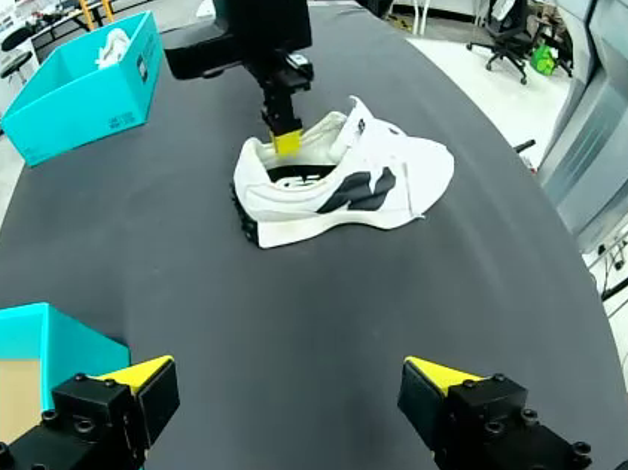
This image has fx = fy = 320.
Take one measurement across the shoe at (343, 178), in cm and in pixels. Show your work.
True size: about 12.9 cm
Endpoints: (333, 112), (350, 222)
Size in pixels = sqrt((350 - 333)^2 + (222 - 112)^2) = 111 px
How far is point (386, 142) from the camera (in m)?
0.331
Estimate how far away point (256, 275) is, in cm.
35.1
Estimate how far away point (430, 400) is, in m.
0.078
